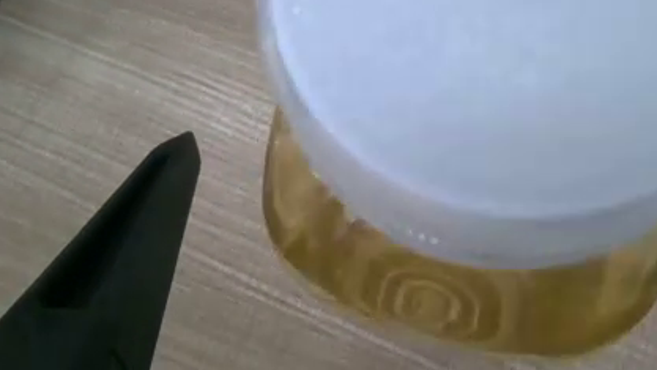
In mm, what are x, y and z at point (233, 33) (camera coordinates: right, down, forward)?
(-46, -74, 253)

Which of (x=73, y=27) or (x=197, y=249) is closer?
(x=197, y=249)

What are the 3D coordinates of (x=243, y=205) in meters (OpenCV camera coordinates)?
(-0.036, 0.009, 0.227)

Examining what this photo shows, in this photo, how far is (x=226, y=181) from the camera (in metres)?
0.232

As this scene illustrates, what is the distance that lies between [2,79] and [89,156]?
71 millimetres

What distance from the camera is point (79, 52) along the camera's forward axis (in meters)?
0.268

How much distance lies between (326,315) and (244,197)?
6.2 centimetres

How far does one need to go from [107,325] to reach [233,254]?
5.65 inches

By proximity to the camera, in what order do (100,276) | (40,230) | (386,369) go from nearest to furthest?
(100,276)
(386,369)
(40,230)

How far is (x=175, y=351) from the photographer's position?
8.47 inches

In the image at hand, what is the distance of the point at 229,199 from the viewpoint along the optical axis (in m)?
0.229

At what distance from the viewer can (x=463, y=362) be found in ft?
0.630

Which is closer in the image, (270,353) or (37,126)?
(270,353)

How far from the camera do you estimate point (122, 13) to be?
0.887 feet

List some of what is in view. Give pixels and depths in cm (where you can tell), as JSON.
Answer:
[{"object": "bottle", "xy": [487, 79]}, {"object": "worktop", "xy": [92, 96], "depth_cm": 25.9}]

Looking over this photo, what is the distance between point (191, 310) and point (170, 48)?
0.420 ft

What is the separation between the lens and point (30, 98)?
0.871ft

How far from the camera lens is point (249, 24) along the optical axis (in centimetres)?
25.3
